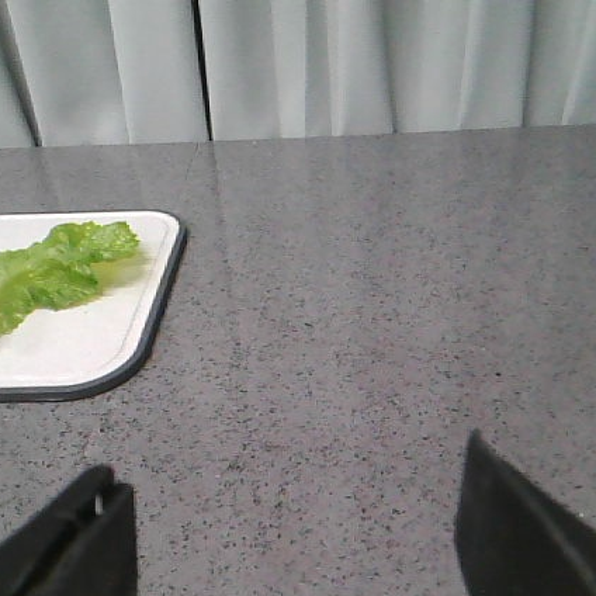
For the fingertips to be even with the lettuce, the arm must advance 0.38 m.
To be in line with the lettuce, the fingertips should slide 0.17 m to the left.
